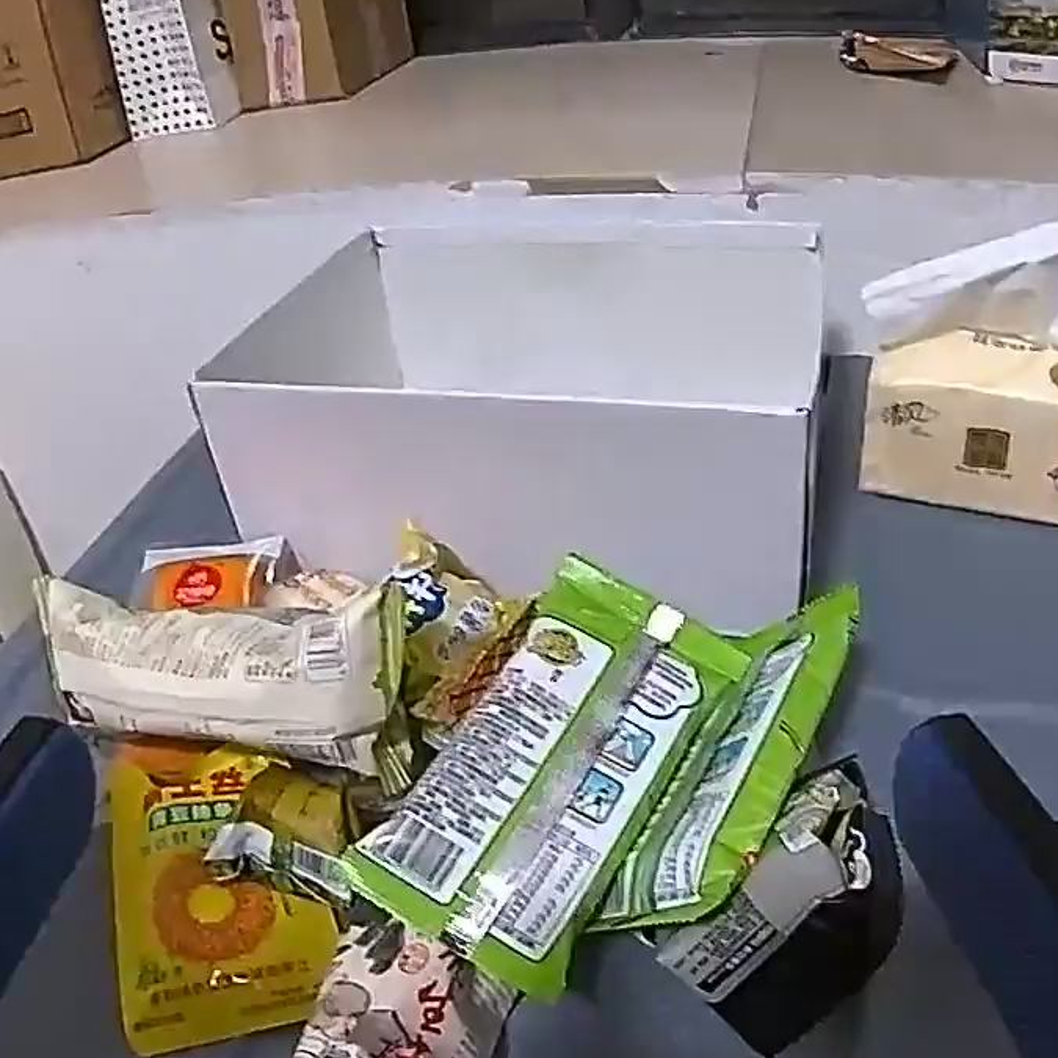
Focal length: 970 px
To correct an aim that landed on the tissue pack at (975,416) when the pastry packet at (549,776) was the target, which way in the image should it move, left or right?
left
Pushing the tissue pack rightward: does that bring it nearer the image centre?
no
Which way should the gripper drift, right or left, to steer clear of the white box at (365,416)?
right
